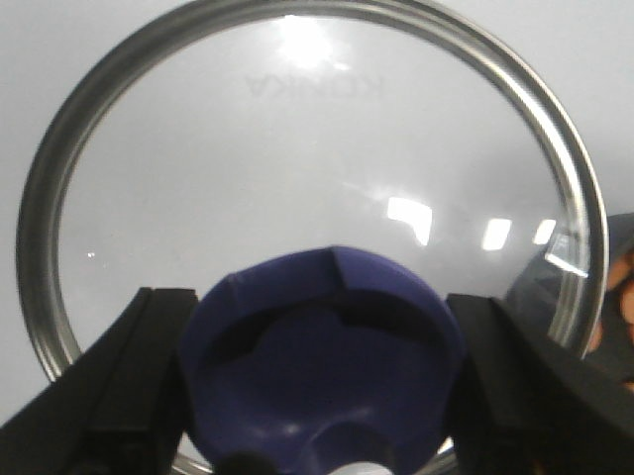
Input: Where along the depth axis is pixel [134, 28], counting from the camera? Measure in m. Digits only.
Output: 0.281
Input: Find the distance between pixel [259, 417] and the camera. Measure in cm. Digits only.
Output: 9.1
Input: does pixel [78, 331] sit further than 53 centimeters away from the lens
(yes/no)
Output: no
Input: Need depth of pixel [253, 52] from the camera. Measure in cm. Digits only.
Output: 28.3
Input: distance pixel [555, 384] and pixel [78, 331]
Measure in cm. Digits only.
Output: 25.6
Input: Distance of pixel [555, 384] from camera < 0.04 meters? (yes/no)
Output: no
